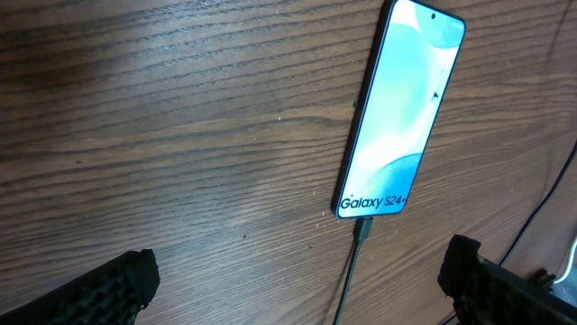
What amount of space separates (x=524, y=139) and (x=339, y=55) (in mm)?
279

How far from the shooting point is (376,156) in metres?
0.22

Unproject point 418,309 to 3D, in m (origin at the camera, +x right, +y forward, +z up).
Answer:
(0.163, 0.366, -0.184)

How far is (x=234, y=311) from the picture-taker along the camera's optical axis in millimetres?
222

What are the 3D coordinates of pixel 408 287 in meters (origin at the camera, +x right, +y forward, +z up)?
(0.137, 0.333, -0.142)

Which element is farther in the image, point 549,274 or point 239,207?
point 549,274

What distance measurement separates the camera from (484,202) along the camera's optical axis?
1.115 ft

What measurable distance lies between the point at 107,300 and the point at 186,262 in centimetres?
11.6

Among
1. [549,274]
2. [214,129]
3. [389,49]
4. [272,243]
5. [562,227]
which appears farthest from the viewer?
[549,274]

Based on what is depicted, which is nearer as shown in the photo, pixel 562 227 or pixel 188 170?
pixel 188 170

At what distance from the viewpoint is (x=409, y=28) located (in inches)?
7.35

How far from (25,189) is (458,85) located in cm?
29.3

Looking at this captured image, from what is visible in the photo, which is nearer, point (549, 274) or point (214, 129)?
point (214, 129)

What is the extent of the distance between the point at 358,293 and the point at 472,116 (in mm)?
201

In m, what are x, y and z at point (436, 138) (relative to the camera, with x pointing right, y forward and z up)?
(0.129, 0.255, 0.022)

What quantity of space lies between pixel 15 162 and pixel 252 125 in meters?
0.11

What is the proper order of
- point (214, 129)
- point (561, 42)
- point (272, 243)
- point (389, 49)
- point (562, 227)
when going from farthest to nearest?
point (562, 227) → point (561, 42) → point (272, 243) → point (389, 49) → point (214, 129)

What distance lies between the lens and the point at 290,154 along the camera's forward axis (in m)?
0.19

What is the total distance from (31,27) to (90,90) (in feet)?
0.10

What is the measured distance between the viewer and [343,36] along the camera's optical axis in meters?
0.18

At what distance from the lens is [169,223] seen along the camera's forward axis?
0.17m

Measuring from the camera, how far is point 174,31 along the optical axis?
0.447 feet

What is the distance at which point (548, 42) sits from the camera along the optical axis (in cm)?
27.7
